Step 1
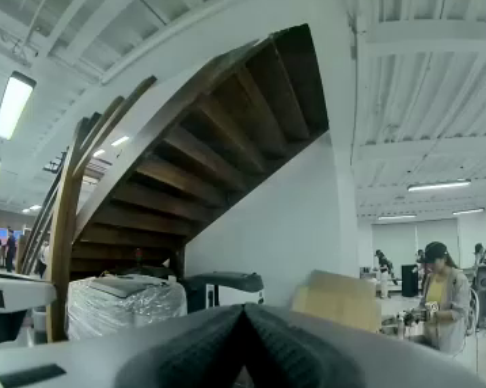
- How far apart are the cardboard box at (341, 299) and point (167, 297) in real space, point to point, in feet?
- Approximately 3.5 feet.
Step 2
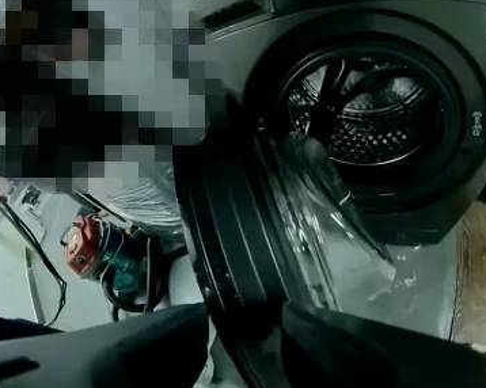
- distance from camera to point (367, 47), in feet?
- Around 0.8 feet.
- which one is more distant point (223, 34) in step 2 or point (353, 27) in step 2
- Point (223, 34) in step 2, I'd say.
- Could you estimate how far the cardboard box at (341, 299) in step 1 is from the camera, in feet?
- Depth: 3.7 feet.
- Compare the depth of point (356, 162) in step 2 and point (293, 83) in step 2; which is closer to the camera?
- Going with point (293, 83) in step 2.
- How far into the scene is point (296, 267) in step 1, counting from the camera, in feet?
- I'd say 6.0 feet.
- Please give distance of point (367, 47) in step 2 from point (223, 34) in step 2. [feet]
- About 0.7 feet, straight-line.
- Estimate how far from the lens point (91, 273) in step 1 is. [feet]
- About 5.5 feet.
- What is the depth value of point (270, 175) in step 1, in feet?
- Looks like 6.9 feet.
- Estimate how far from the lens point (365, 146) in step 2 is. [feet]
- Maybe 1.6 feet.
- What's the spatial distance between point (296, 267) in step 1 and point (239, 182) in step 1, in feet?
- 3.2 feet
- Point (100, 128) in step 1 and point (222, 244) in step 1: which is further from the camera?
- I think point (222, 244) in step 1.
